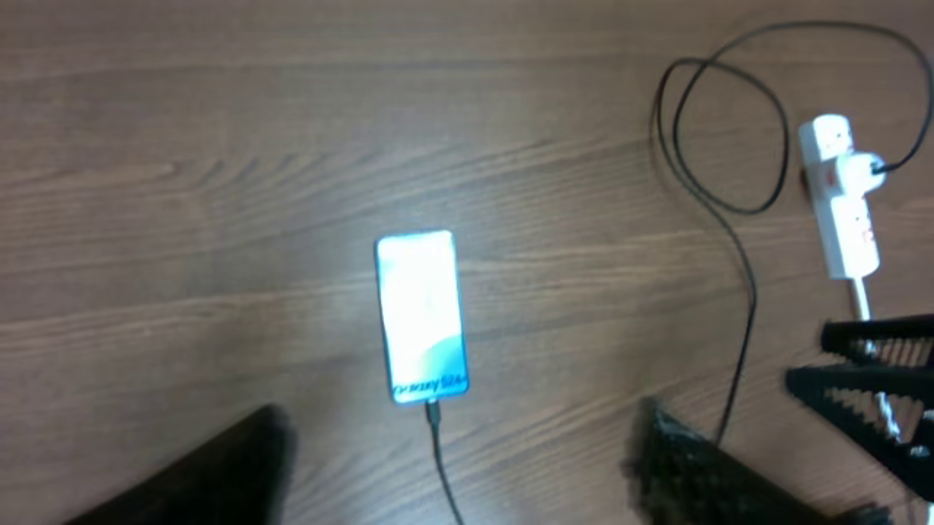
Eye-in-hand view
Please tell me how long the phone is. ~157 mm
What's the minimum gripper opening that fits around the phone? ~74 mm
Estimate the camera's range to the phone. ~457 mm
